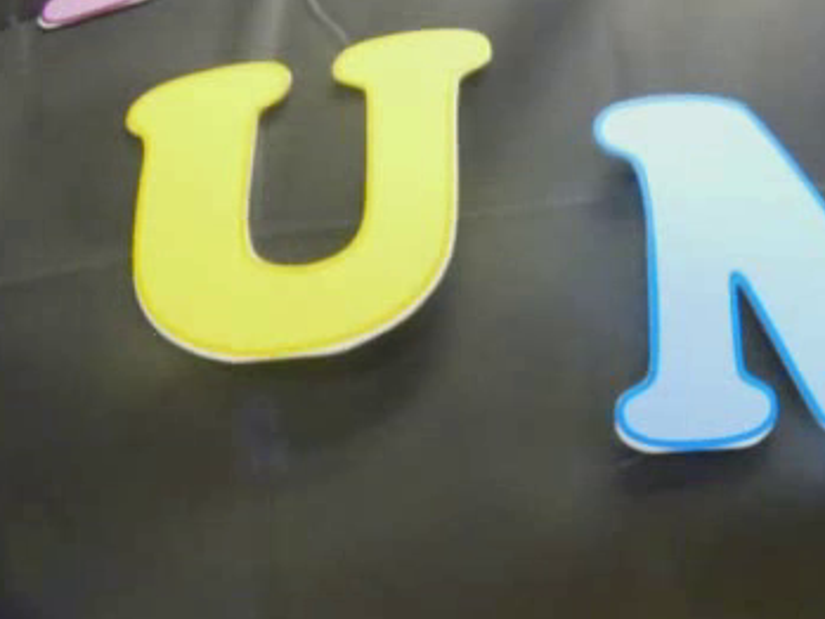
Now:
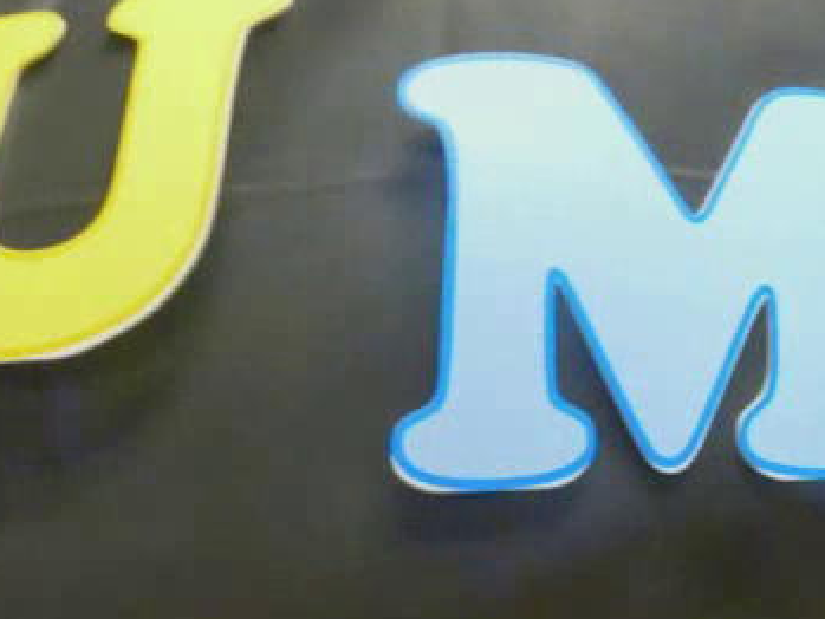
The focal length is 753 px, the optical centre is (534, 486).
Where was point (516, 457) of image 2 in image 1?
[715, 422]
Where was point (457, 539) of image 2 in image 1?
[665, 492]
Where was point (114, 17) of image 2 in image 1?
[337, 69]
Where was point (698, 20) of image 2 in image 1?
[823, 53]
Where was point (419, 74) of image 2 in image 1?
[608, 116]
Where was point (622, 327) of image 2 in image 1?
[793, 315]
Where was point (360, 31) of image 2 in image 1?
[546, 78]
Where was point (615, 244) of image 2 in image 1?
[781, 248]
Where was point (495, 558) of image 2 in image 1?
[699, 509]
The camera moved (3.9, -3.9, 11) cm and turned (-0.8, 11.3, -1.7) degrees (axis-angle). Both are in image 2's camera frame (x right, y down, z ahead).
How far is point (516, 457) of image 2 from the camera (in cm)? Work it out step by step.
In image 1: (715, 422)
Lens distortion: too large to triangulate
Depth by eye ≈ 47.8 cm
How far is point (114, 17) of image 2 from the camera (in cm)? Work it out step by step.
In image 1: (337, 69)
Lens distortion: too large to triangulate
Depth by eye ≈ 39.3 cm
